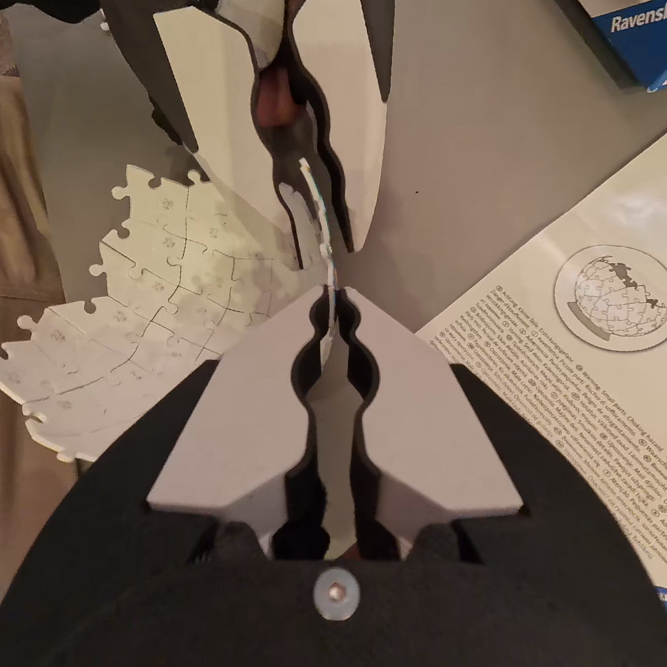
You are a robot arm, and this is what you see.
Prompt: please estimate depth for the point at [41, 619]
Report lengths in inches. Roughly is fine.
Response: About 2 inches

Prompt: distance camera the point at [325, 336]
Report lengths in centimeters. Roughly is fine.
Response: About 14 centimeters

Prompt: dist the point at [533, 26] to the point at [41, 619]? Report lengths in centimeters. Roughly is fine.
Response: About 29 centimeters

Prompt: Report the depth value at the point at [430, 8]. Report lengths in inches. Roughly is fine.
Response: About 9 inches

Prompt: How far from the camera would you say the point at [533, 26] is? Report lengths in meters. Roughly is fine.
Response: About 0.21 meters

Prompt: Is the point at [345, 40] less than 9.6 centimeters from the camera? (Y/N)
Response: N

